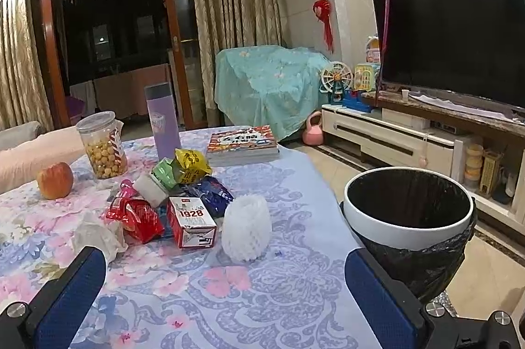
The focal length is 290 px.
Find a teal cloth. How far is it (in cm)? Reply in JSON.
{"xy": [265, 83], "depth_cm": 214.7}
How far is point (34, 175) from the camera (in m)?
1.592
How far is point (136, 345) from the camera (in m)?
0.219
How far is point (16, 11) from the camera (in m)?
1.994
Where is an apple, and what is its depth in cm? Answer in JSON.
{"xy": [54, 179], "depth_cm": 56.0}
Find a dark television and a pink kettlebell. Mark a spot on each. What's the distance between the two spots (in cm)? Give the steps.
Dark television: pixel (456, 44), depth ≈ 96.2 cm
Pink kettlebell: pixel (314, 133), depth ≈ 210.8 cm
Gap across the image ≈ 57.7 cm
Depth gap = 210.8 − 96.2 = 114.6 cm
Distance = √(gap across the image² + depth gap²) = √(57.7² + 114.6²) = 128.3 cm
